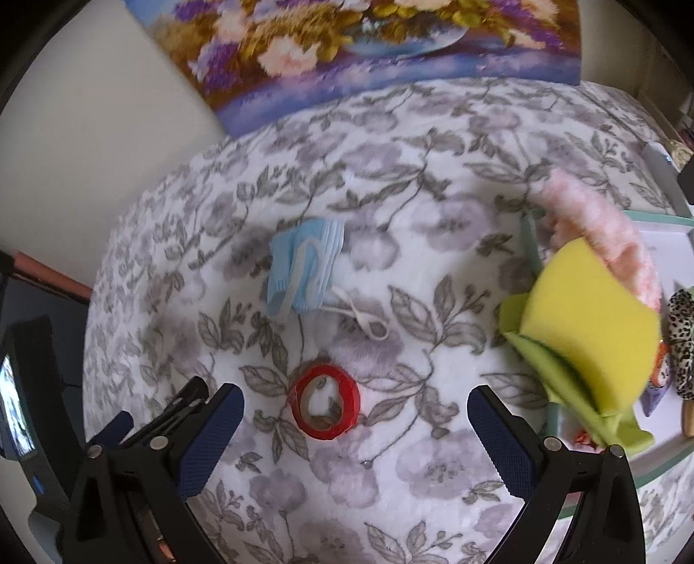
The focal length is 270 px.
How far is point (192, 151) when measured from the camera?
446 mm

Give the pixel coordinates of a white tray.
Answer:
(673, 242)

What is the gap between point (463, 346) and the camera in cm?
18.1

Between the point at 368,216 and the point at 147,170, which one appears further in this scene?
the point at 147,170

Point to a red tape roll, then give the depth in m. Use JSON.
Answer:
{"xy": [325, 407], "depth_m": 0.198}

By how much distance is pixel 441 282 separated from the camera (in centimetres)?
20.2

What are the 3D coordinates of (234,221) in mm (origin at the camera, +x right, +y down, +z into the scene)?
(-140, -78, 311)

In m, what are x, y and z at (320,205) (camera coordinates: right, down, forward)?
(-0.027, -0.078, 0.268)

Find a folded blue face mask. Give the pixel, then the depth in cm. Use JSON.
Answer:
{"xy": [304, 270], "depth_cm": 20.0}

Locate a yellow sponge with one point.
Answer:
(589,322)

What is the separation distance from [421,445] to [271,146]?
0.397 meters

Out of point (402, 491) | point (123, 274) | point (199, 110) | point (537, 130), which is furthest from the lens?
point (123, 274)

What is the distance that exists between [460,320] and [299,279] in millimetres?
122

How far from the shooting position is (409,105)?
0.287 m

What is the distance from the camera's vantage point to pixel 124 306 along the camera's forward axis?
0.366 m

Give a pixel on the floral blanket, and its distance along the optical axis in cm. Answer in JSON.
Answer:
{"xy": [436, 216], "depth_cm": 22.2}

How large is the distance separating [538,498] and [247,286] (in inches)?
10.99

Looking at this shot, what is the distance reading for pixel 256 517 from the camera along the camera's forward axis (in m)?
0.177

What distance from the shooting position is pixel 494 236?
0.654ft

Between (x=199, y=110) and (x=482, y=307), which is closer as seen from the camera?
(x=482, y=307)

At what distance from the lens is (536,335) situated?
0.125 metres

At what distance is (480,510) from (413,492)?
0.190ft

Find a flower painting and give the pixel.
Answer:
(370, 50)
